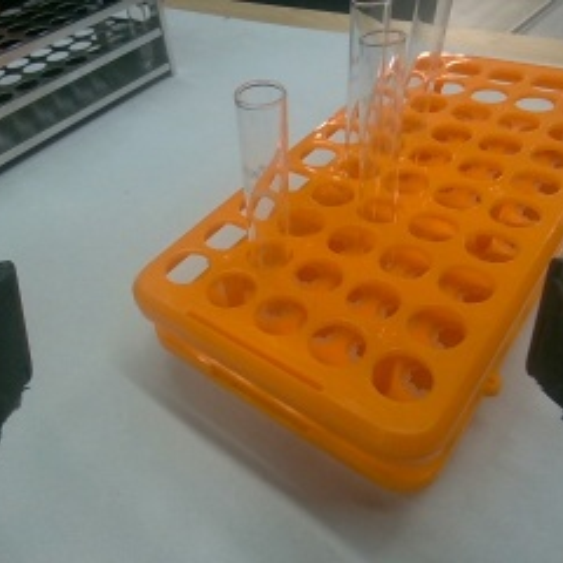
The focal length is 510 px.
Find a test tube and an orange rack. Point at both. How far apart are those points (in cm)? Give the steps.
Test tube: at (261, 95), depth: about 14.9 cm
Orange rack: at (353, 338), depth: about 16.8 cm
Offset across the image: about 8.0 cm
Depth offset = 16.8 - 14.9 = 1.9 cm
Straight-line distance = sqrt(offset across the image^2 + depth offset^2) = sqrt(8.0^2 + 1.9^2) = 8.2 cm
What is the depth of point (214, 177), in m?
0.332
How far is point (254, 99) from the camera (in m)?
0.147
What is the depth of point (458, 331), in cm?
16.1
